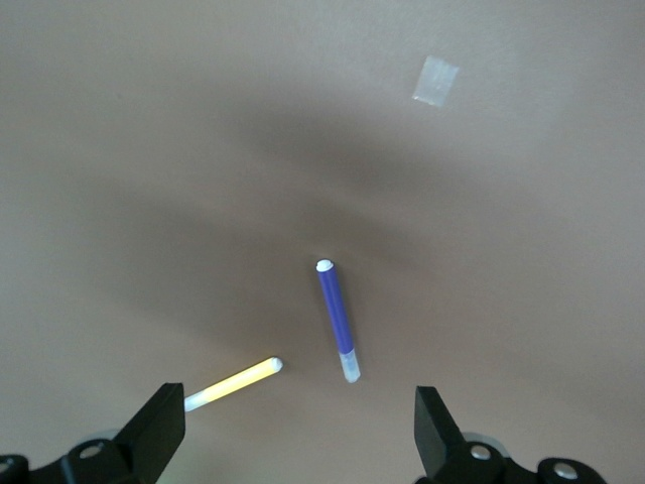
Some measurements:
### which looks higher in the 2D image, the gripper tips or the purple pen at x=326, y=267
the purple pen at x=326, y=267

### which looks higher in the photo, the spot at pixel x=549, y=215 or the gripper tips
the spot at pixel x=549, y=215

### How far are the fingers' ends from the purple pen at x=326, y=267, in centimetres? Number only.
19.3

